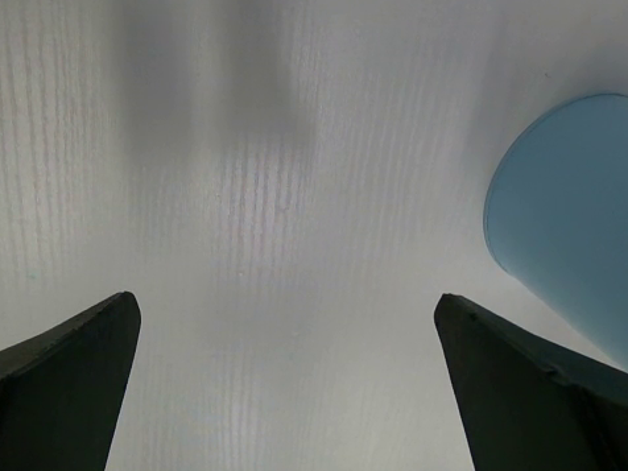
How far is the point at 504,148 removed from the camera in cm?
24.8

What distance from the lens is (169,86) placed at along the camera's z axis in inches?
7.72

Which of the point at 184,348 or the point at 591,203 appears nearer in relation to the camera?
the point at 591,203

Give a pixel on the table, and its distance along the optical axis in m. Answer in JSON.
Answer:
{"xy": [271, 118], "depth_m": 0.212}

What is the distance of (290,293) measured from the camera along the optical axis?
0.829 ft

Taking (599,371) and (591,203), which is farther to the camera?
(591,203)

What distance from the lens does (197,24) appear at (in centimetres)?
18.9

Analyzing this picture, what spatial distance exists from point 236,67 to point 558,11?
141 millimetres

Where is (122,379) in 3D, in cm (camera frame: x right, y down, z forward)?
(-5.1, 3.8, 13.3)

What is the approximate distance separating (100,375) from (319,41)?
14.9cm

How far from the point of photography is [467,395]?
0.129 meters

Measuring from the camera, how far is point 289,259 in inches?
9.59

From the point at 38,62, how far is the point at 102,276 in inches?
3.57

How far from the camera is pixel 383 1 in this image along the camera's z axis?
0.203m

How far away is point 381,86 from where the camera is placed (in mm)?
218

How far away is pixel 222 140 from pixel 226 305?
81 millimetres

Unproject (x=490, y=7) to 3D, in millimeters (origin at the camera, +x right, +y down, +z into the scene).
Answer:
(73, -95, 216)
